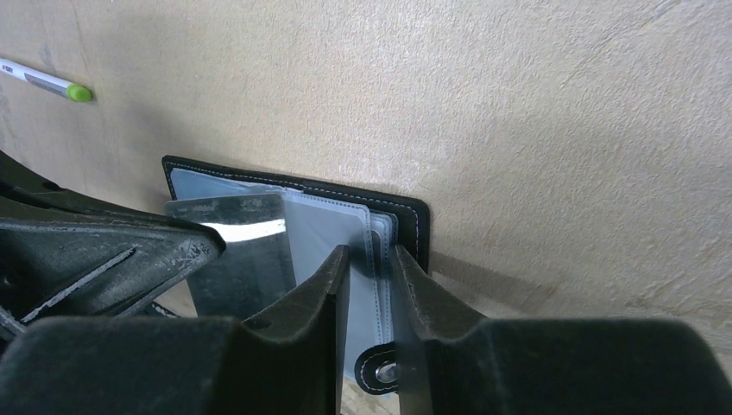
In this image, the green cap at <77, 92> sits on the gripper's left.
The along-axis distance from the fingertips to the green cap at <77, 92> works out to 11.4 centimeters.
